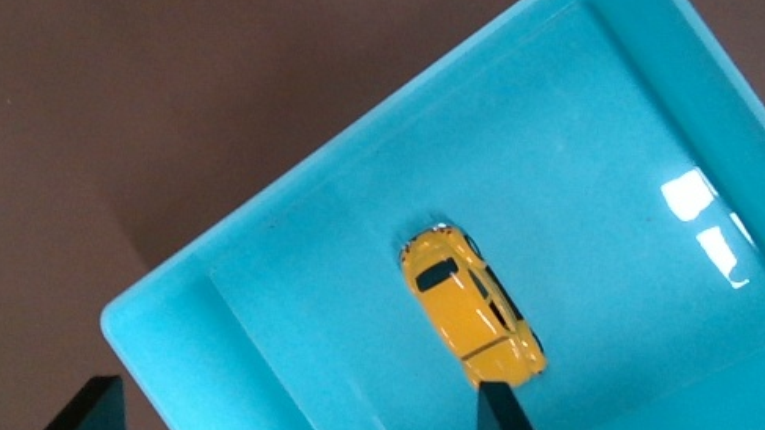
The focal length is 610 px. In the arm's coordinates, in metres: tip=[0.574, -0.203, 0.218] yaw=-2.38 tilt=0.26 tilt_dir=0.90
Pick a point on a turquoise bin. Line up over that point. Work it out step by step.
Turquoise bin: at (588, 135)
Going straight down, the gripper lands at: (417, 217)
Offset right in the picture ≈ 0.096 m
Offset up in the picture ≈ 0.052 m
Picture right, in the arm's axes = (cos(yaw), sin(yaw)) = (cos(-2.38), sin(-2.38)) = (-0.724, -0.690)
Picture up, in the arm's axes = (-sin(yaw), cos(yaw)) = (0.690, -0.724)
Move = offset right × picture right + offset up × picture up = 0.096 × (-0.724, -0.690) + 0.052 × (0.690, -0.724) = (-0.034, -0.104) m
Target = tip + move = (0.574, -0.203) + (-0.034, -0.104) = (0.540, -0.307) m
Length of the move = √((-0.034)² + (-0.104)²) = 0.109 m
Lined up before moving (within 0.02 m)? 0.109 ≥ 0.02, so no
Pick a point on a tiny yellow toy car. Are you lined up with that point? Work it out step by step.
Tiny yellow toy car: at (473, 313)
Going straight down, the gripper lands at: (417, 217)
Offset right in the picture ≈ 0.036 m
Offset up in the picture ≈ -0.044 m
Picture right, in the arm's axes = (cos(yaw), sin(yaw)) = (cos(-2.38), sin(-2.38)) = (-0.724, -0.690)
Picture up, in the arm's axes = (-sin(yaw), cos(yaw)) = (0.690, -0.724)
Move = offset right × picture right + offset up × picture up = 0.036 × (-0.724, -0.690) + (-0.044) × (0.690, -0.724) = (-0.056, 0.007) m
Target = tip + move = (0.574, -0.203) + (-0.056, 0.007) = (0.518, -0.196) m
Length of the move = √((-0.056)² + 0.007²) = 0.056 m
Lined up (within 0.02 m)? 0.056 ≥ 0.02, so no
